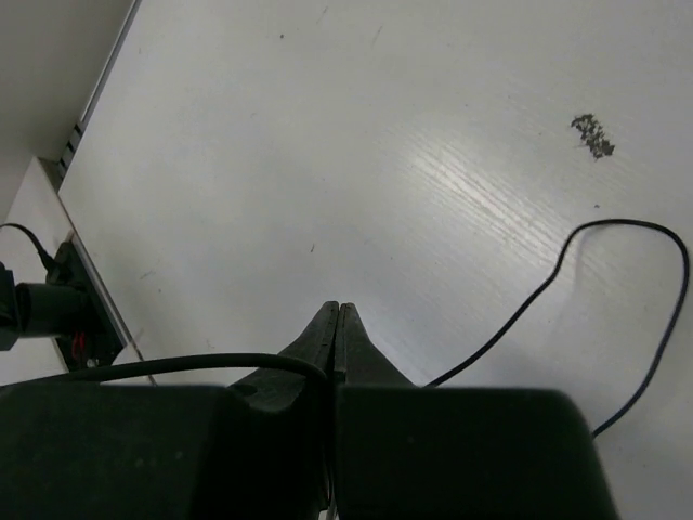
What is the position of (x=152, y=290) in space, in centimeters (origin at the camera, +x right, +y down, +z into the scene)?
(-21.3, 3.5, 44.2)

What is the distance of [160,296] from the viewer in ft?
1.417

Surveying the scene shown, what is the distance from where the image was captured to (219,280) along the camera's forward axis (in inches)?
15.14

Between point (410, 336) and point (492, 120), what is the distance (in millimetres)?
144

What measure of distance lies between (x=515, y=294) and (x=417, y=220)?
79 millimetres

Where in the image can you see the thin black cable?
[676,315]

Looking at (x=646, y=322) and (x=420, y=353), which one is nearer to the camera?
(x=646, y=322)

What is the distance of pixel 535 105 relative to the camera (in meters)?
0.247

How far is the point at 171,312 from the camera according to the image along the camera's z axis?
42.0 cm

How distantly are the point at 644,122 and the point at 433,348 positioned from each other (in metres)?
0.168

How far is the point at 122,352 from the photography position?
45.0 centimetres

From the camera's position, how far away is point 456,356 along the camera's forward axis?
257 millimetres

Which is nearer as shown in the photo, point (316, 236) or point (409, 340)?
point (409, 340)

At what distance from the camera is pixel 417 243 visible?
0.917 feet

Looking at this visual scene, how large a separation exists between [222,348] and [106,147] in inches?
13.09

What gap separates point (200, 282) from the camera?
0.399m

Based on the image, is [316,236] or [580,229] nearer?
[580,229]

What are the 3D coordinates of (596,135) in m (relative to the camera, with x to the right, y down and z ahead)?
(0.130, -0.065, 0.228)
